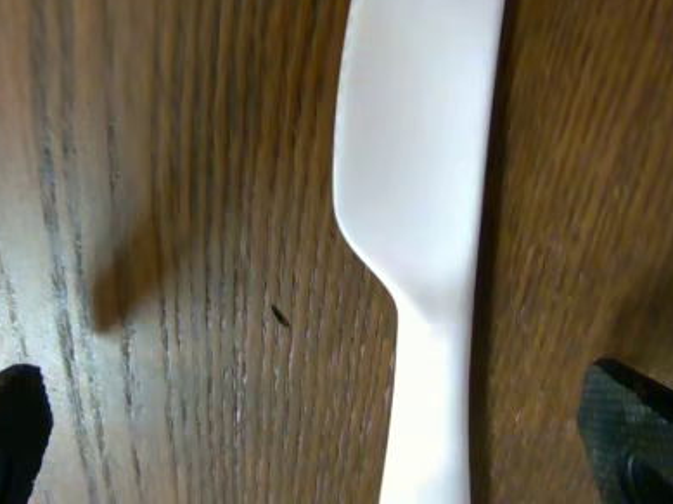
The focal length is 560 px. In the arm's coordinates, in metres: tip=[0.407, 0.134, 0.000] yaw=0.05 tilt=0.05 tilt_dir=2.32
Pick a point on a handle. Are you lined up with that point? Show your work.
Handle: pixel (426, 475)
Where the gripper would land: (315, 353)
Offset right in the image ≈ 0.023 m
Offset up in the image ≈ -0.027 m
Image right, in the arm's axes = (cos(yaw), sin(yaw)) = (cos(0.05), sin(0.05)) = (0.999, 0.050)
Image up, in the arm's axes = (-sin(yaw), cos(yaw)) = (-0.050, 0.999)
Move = offset right × image right + offset up × image up = 0.023 × (0.999, 0.050) + (-0.027) × (-0.050, 0.999) = (0.024, -0.026) m
Target = tip + move = (0.407, 0.134) + (0.024, -0.026) = (0.431, 0.108) m
Length of the move = √(0.024² + (-0.026)²) = 0.035 m
Lined up (within 0.02 m)? 0.035 ≥ 0.02, so no
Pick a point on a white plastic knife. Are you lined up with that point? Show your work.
White plastic knife: pixel (417, 63)
Where the gripper would land: (315, 353)
Offset right in the image ≈ 0.014 m
Offset up in the image ≈ 0.054 m
Image right, in the arm's axes = (cos(yaw), sin(yaw)) = (cos(0.05), sin(0.05)) = (0.999, 0.050)
Image up, in the arm's axes = (-sin(yaw), cos(yaw)) = (-0.050, 0.999)
Move = offset right × image right + offset up × image up = 0.014 × (0.999, 0.050) + 0.054 × (-0.050, 0.999) = (0.011, 0.055) m
Target = tip + move = (0.407, 0.134) + (0.011, 0.055) = (0.418, 0.189) m
Length of the move = √(0.011² + 0.055²) = 0.056 m
Lined up (within 0.02 m)? 0.056 ≥ 0.02, so no
